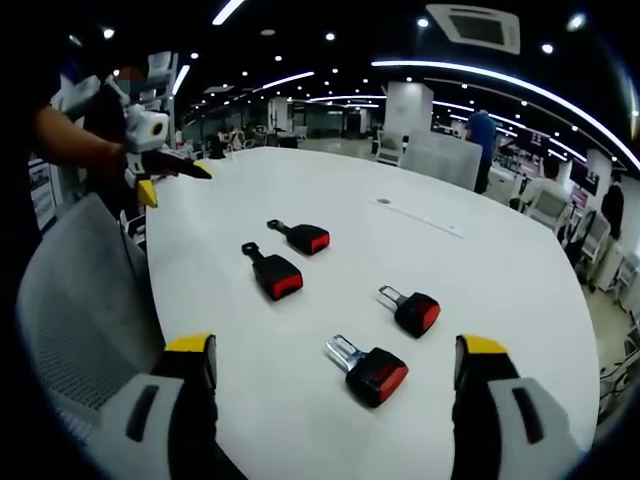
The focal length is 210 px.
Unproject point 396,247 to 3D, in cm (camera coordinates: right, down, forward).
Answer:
(13.2, 0.4, 38.6)

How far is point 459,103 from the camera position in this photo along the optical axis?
14.517 feet

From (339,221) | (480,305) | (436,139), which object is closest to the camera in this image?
(480,305)

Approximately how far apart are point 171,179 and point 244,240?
94.5 cm

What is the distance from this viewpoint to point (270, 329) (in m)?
0.227

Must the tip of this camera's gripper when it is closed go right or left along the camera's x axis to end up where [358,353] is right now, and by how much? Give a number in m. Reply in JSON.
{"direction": "right", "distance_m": 0.029}

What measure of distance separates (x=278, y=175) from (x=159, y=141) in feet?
1.960

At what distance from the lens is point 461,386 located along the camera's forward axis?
0.065 m

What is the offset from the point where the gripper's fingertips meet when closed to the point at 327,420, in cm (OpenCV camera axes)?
(-0.4, 9.5, 1.5)

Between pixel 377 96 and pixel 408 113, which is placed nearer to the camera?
pixel 408 113

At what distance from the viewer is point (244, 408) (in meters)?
0.142

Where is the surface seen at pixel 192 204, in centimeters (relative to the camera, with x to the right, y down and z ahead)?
(-42.0, -12.7, 55.5)

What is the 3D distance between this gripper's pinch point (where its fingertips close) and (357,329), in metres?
0.118

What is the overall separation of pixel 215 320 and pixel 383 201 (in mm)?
529

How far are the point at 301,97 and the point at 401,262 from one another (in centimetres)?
741.7

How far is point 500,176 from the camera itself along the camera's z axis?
5.956ft

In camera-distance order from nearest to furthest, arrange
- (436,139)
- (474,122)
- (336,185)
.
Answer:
(336,185) → (436,139) → (474,122)

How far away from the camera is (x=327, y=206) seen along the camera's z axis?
542mm

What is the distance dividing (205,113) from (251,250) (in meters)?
7.215

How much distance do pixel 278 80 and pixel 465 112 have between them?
5.828 m

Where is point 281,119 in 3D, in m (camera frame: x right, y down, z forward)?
(-1.435, -3.965, 5.711)

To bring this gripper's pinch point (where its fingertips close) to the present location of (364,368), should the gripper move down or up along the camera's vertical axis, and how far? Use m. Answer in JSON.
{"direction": "down", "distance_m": 0.050}

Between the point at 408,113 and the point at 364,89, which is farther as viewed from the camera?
the point at 364,89

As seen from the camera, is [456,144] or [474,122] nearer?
[456,144]

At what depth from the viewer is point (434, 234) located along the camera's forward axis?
1.443 ft

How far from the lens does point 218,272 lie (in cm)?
30.5

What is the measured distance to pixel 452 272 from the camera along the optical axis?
324 mm
